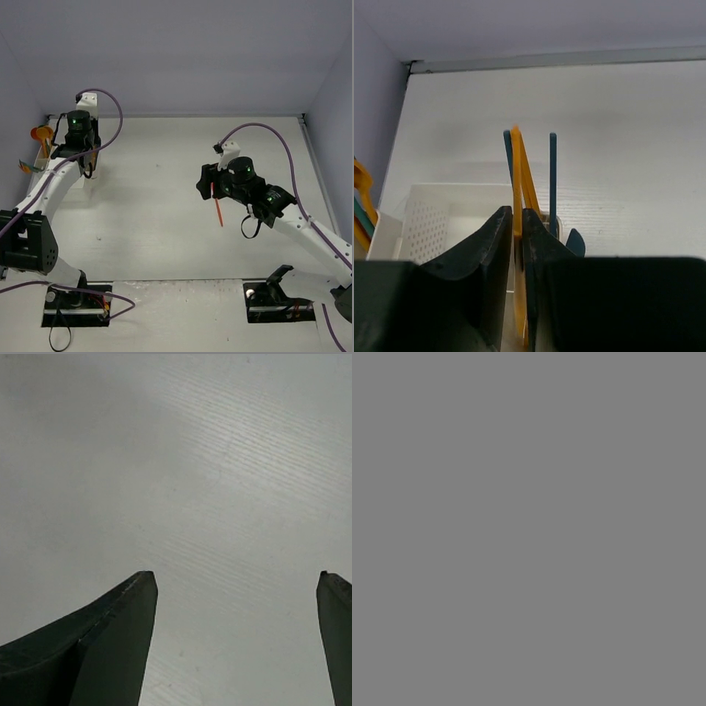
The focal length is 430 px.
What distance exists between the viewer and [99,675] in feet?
0.314

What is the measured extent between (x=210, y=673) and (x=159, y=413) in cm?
22.8

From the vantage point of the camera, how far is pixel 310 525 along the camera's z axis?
0.332 m

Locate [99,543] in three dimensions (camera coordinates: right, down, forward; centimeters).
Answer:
(-6.6, 1.1, 39.5)

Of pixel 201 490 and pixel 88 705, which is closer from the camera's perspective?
pixel 88 705

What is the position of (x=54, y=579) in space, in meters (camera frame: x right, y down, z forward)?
(-0.107, 0.044, 0.405)

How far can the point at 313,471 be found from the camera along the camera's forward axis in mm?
337

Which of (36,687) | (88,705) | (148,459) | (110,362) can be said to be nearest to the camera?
(36,687)

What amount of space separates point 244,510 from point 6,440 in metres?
0.254

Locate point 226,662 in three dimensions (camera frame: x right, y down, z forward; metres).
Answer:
(0.040, 0.104, 0.340)

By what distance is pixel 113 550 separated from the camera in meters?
0.389

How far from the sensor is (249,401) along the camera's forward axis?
1.200ft

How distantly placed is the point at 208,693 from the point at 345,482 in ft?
0.648

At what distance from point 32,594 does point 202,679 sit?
174 millimetres

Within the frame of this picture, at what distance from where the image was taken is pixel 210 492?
1.199 feet

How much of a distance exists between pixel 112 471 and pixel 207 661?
186 mm

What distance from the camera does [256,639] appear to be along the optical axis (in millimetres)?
334

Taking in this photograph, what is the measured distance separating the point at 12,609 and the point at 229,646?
205mm

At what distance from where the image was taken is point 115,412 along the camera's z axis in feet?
1.344

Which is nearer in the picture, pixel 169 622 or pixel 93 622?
pixel 93 622

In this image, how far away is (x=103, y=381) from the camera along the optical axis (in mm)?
420

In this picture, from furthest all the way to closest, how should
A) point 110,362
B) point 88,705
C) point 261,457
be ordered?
point 110,362 → point 261,457 → point 88,705

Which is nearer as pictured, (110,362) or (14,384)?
(110,362)
